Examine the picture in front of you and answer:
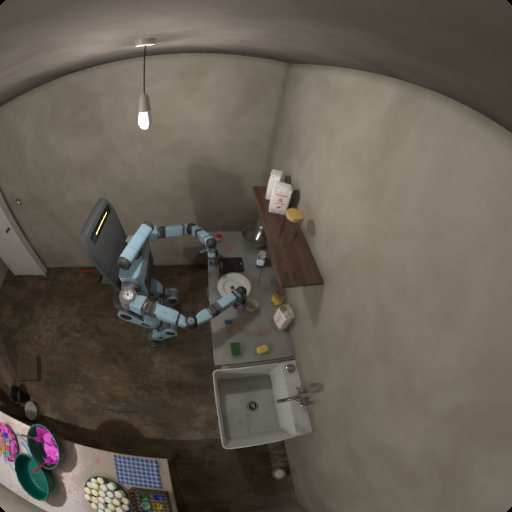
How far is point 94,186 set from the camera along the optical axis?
5.618 feet

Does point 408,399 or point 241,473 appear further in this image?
point 241,473

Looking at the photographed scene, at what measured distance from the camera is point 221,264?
6.114ft

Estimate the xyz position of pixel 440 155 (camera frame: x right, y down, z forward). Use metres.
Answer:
(0.501, -0.273, 0.389)

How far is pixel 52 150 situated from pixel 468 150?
110.01 inches

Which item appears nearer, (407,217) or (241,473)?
(407,217)

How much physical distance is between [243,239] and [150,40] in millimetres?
1835

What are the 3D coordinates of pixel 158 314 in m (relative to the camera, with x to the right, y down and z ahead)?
(-0.573, 0.344, 1.152)

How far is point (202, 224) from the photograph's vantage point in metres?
2.41

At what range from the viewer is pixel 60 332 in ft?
5.98

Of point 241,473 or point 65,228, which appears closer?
point 241,473

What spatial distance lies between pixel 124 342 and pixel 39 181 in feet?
6.87

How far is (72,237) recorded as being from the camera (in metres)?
2.09

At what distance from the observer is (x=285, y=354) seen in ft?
4.70

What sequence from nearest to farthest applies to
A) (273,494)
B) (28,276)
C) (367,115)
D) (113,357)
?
1. (367,115)
2. (273,494)
3. (113,357)
4. (28,276)

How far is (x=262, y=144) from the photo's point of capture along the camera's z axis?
179.6 centimetres

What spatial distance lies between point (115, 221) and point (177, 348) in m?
1.54

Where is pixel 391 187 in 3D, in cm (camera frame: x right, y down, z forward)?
(45.4, -23.0, 60.1)

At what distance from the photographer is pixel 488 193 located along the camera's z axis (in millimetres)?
271

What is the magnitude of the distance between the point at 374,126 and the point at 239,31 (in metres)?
0.57

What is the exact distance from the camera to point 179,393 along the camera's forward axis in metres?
1.79

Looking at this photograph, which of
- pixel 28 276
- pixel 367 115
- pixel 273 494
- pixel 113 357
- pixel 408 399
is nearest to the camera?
pixel 408 399

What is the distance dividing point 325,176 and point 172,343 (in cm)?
219.3
